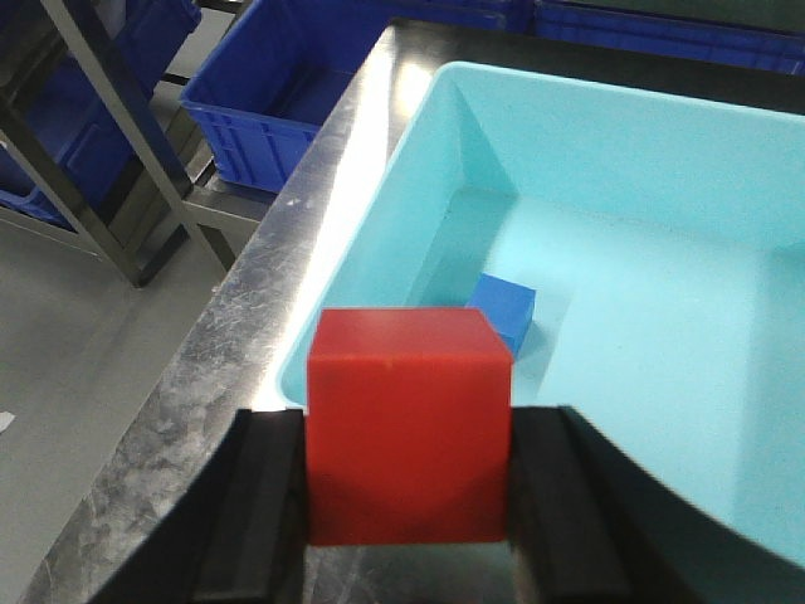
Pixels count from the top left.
The red cube seen at <409, 429> is roughly 1.3 inches across.
Looking at the light-blue tub seen at <379, 214> and the red cube seen at <409, 429>, the camera sits closer to the red cube.
